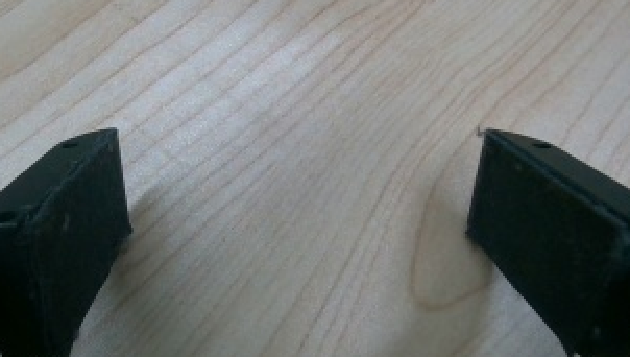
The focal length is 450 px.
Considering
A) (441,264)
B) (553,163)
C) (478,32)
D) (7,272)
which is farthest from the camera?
(478,32)

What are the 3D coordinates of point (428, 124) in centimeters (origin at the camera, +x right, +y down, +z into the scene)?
(2.8, -1.4, 11.8)

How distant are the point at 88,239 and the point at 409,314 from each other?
2.62 inches

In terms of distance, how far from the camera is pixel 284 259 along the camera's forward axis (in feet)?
0.331

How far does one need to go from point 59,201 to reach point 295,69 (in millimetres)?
72

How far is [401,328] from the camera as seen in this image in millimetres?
98

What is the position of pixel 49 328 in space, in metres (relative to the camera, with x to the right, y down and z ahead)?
(-0.039, 0.022, 0.063)

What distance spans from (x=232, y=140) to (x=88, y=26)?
0.055 metres

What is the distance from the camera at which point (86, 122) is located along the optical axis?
10.8cm

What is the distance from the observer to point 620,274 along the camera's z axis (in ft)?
0.221

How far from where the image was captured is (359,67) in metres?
0.123

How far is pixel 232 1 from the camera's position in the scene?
12.7 cm

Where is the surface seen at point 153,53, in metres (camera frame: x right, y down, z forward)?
(-0.044, -0.034, 0.118)

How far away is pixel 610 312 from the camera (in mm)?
70

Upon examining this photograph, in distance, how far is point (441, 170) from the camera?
11.4cm

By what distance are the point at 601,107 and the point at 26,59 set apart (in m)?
0.153

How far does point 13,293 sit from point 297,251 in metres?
0.057

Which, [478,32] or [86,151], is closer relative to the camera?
[86,151]

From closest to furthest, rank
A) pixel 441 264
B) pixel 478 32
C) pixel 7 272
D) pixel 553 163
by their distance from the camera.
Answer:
1. pixel 7 272
2. pixel 553 163
3. pixel 441 264
4. pixel 478 32

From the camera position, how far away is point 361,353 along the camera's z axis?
0.095m

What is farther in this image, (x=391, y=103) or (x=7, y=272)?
(x=391, y=103)

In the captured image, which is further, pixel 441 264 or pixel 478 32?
pixel 478 32

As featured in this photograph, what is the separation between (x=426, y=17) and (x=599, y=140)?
0.055 m
